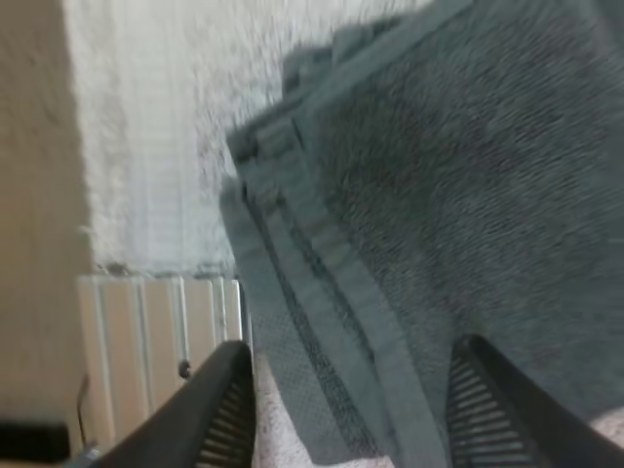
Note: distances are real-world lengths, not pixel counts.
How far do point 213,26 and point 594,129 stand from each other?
130 mm

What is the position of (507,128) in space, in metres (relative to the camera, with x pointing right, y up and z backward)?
(0.058, 0.037, -0.189)

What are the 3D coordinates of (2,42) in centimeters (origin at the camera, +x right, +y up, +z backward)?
(-12.1, 7.6, -22.4)

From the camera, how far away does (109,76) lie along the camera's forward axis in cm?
21.9

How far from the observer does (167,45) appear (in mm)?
212

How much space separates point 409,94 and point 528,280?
0.073 m

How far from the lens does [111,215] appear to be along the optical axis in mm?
233

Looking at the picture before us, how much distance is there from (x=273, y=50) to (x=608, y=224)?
124 mm

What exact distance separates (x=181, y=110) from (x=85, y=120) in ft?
0.130

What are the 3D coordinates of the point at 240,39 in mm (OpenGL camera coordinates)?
(-29, 71, -206)

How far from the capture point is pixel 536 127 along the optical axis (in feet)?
0.612

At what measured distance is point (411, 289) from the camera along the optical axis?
0.203m

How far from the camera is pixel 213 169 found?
0.719 ft

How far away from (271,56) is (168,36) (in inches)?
1.51

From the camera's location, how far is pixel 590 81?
0.180 meters

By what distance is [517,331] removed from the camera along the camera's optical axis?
201 millimetres

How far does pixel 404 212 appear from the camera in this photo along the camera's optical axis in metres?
0.202

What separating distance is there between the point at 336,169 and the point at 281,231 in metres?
0.029
